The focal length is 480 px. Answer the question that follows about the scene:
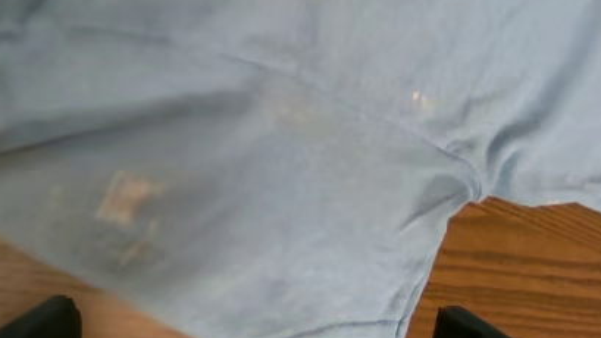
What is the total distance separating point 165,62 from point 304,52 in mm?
54

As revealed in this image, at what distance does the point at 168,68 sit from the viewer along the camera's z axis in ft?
0.564

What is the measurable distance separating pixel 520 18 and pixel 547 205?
10.1cm

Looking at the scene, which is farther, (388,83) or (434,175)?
(434,175)

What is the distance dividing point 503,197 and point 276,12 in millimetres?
148

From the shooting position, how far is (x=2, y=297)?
0.179 m

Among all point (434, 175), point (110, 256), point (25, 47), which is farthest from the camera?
point (434, 175)

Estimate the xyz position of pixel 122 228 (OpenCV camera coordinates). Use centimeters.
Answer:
(-7.1, 2.4, 18.7)

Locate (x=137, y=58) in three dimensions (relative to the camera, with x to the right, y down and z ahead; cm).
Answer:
(-5.9, -4.0, 16.7)

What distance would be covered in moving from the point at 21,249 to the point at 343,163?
0.135 meters

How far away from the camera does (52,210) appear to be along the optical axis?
0.175 metres

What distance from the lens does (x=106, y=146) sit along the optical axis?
0.571 feet

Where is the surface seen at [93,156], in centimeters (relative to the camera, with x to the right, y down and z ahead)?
(-7.8, -0.5, 17.4)

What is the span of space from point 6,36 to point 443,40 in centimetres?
16.9

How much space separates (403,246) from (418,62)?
0.088 m

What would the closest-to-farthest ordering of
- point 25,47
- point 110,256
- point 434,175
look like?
1. point 25,47
2. point 110,256
3. point 434,175

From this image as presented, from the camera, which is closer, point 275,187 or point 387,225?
point 275,187

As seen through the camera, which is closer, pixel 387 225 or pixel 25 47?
pixel 25 47

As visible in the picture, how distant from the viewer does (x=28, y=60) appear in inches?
6.12

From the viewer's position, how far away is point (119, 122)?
0.173m

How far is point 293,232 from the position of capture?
21.4 centimetres

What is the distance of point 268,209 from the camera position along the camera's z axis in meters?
0.206

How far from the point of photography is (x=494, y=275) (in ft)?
0.869
